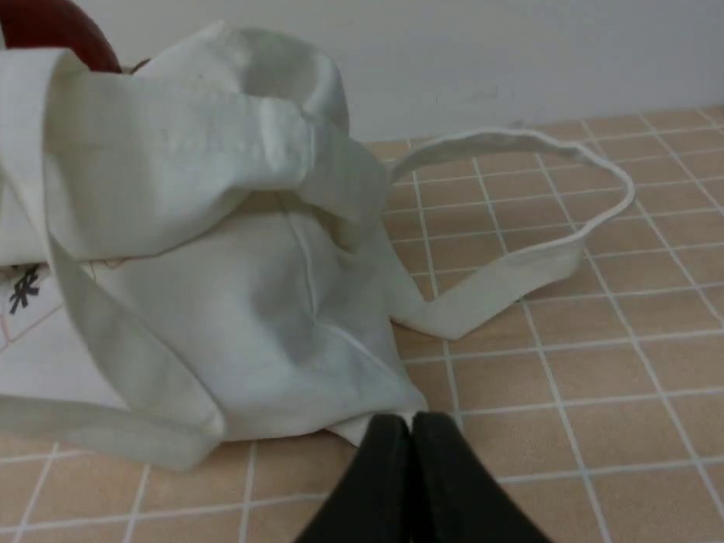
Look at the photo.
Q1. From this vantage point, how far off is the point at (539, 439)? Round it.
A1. 12 inches

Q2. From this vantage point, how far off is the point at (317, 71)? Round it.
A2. 12 inches

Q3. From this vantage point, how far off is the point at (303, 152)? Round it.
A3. 10 inches

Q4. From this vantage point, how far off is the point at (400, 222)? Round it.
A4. 19 inches

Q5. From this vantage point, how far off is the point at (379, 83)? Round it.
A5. 22 inches

